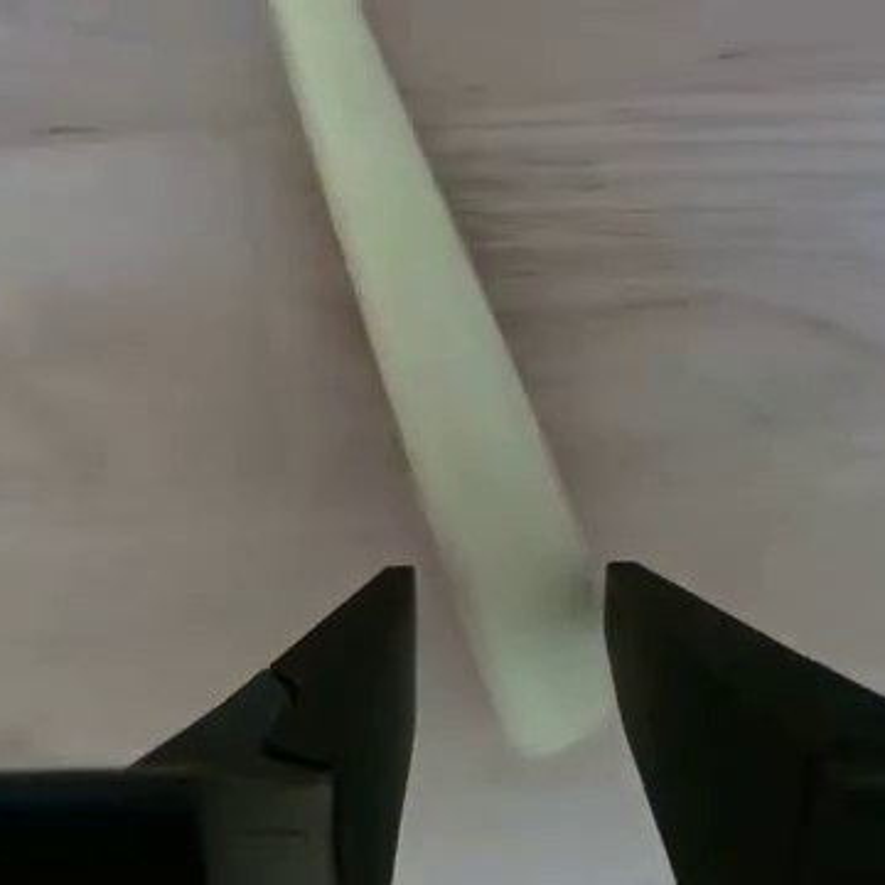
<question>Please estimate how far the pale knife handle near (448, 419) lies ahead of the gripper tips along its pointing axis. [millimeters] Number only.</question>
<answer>11</answer>
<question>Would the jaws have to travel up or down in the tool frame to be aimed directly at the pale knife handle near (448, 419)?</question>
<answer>up</answer>
